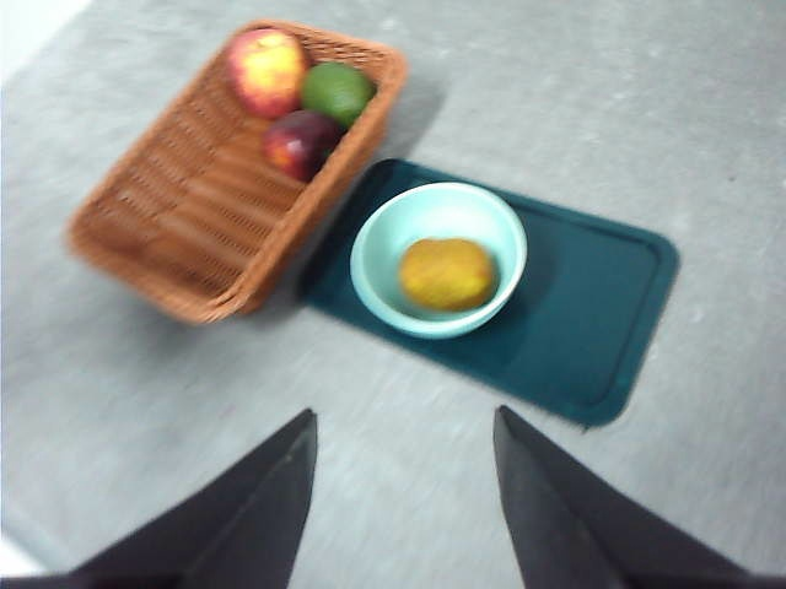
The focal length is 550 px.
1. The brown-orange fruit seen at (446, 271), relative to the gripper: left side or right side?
Right.
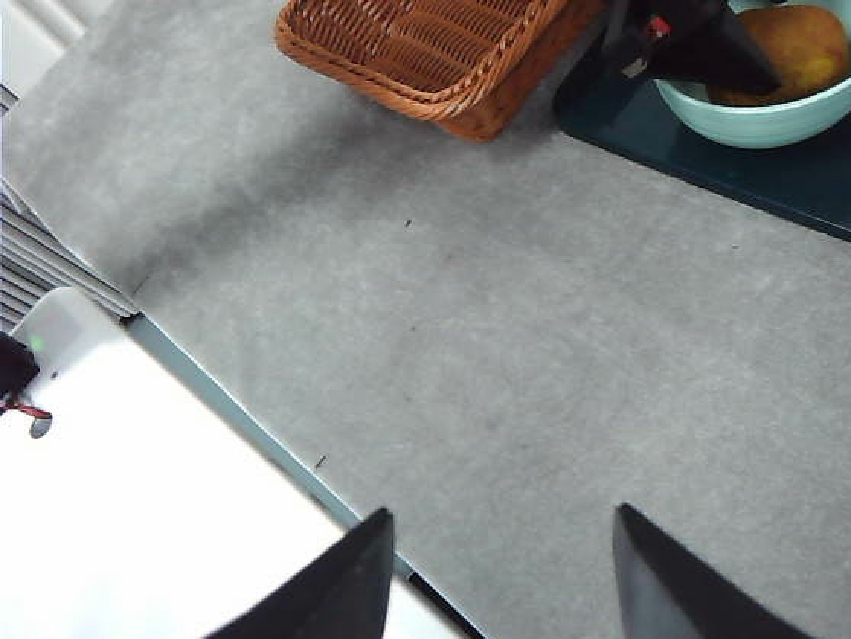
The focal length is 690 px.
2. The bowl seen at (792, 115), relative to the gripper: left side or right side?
Right.
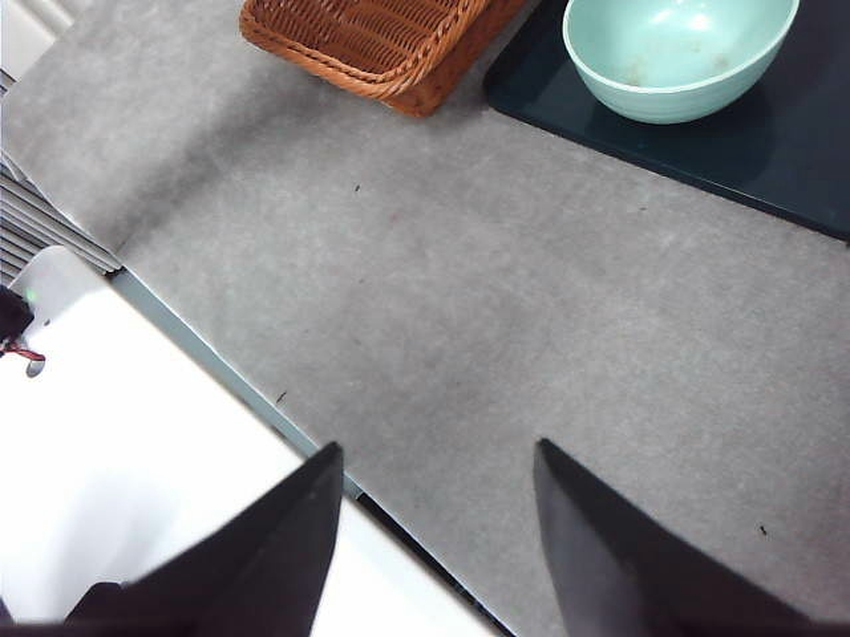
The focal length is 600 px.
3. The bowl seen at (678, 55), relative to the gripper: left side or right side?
Right.
